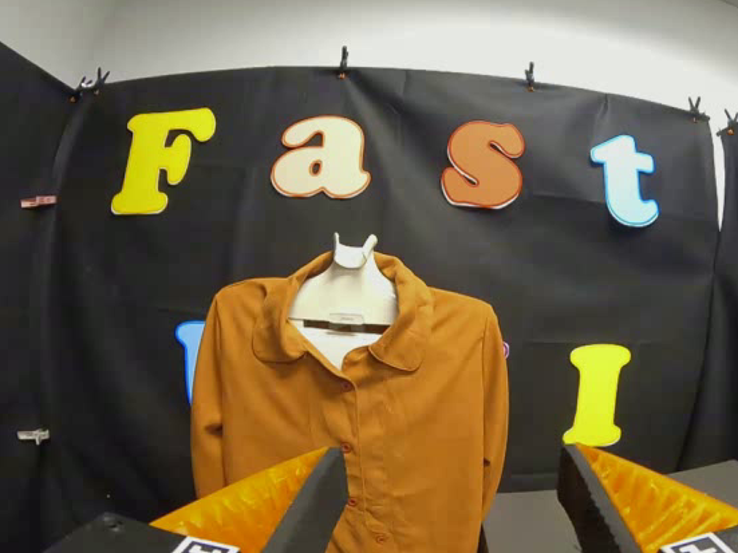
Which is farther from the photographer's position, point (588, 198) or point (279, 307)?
point (588, 198)

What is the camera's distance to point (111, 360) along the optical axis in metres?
0.933

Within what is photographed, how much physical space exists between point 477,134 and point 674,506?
104.9 cm

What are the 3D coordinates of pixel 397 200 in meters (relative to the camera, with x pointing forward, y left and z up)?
(0.991, -0.061, 0.200)

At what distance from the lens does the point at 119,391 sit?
92.6 centimetres

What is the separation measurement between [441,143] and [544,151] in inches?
10.17

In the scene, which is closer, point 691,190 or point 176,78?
point 691,190

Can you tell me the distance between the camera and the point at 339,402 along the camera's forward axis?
0.541 meters

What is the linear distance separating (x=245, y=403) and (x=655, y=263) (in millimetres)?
988

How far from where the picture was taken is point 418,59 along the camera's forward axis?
104.4 centimetres

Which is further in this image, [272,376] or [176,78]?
[176,78]

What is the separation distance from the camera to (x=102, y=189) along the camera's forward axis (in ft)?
3.255

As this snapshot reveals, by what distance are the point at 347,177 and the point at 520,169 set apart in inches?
16.29

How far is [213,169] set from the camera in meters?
1.002

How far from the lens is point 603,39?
3.347 ft

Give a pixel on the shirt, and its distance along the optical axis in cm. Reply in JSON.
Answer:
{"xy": [360, 414], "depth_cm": 53.9}

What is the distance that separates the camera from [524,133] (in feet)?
3.240

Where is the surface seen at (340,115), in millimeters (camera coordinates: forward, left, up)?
(1027, 84, 455)
